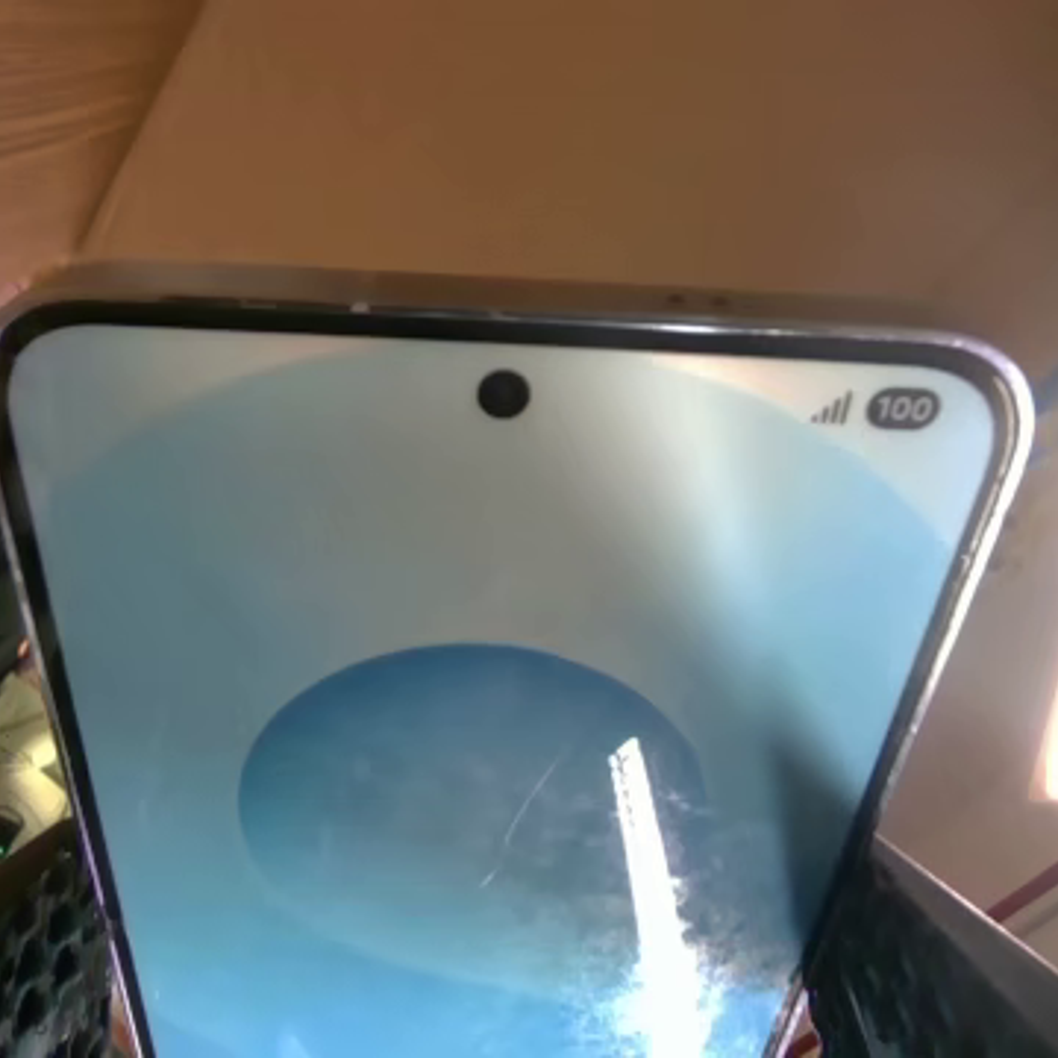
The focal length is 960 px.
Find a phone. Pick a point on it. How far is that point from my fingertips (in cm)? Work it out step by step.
Where the fingertips would meet: at (456, 869), depth ~ 9.5 cm
Phone: at (501, 556), depth ~ 7.2 cm
Forward = object depth - fingertip depth = 7.2 - 9.5 = -2.3 cm
Right of the fingertips ~ 0.4 cm
Down from the fingertips ~ -3.2 cm
Distance = sqrt(forward**2 + right**2 + down**2) = sqrt((-2.3)**2 + 0.4**2 + (-3.2)**2) = 4.0 cm
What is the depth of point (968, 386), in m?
0.07
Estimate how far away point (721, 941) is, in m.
0.09
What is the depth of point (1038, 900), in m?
2.27
